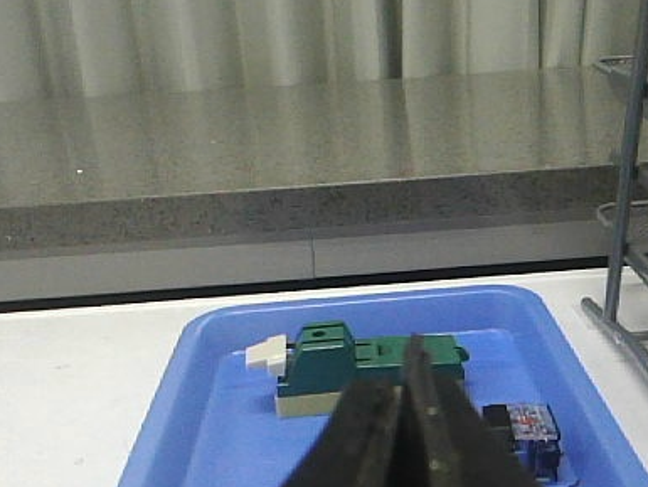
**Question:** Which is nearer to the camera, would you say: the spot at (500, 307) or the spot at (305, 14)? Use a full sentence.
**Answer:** The spot at (500, 307) and the spot at (305, 14) differ in depth, and the closer of them is the spot at (500, 307).

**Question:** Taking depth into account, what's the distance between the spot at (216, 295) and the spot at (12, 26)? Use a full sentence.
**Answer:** The estimated distance from the spot at (12, 26) to the spot at (216, 295) is 697mm.

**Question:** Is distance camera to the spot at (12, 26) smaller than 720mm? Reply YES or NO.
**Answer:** NO

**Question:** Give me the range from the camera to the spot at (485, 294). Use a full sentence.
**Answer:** In camera coordinates, the spot at (485, 294) has a depth of 615mm.

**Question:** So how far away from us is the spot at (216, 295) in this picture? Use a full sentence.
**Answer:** The scene depth at the spot at (216, 295) is 750mm.

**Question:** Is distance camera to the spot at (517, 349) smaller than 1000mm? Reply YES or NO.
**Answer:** YES

